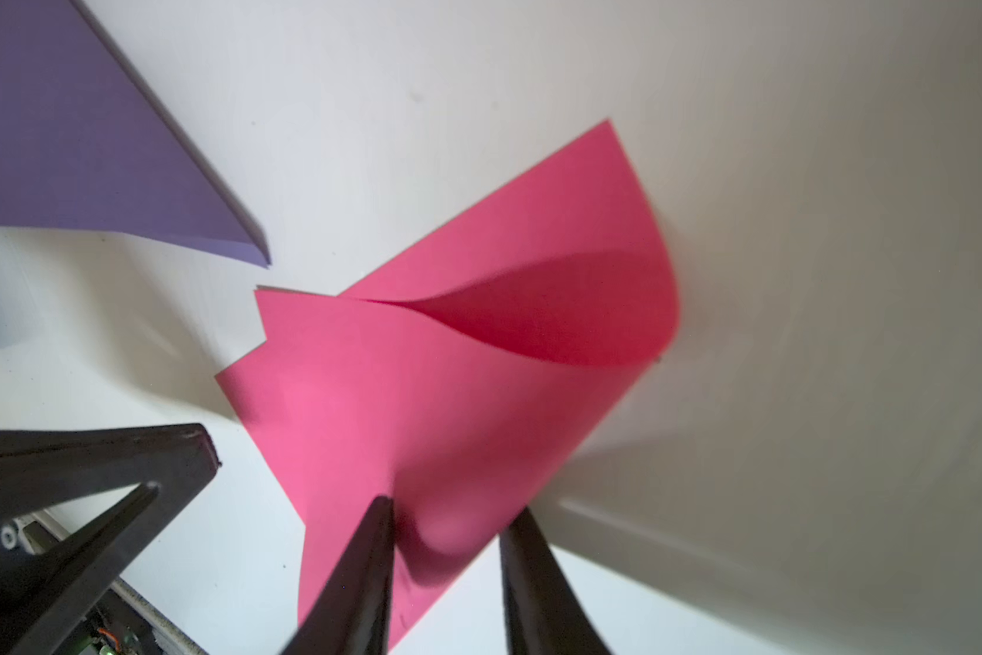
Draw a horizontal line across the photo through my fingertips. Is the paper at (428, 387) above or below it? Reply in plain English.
In the photo, the paper at (428, 387) is above the fingertips.

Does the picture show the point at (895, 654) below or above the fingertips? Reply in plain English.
In the picture, the point at (895, 654) is below the fingertips.

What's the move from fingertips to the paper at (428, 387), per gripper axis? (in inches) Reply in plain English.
0.1 inches to the left, 1.3 inches up and 0.2 inches forward from the fingertips.

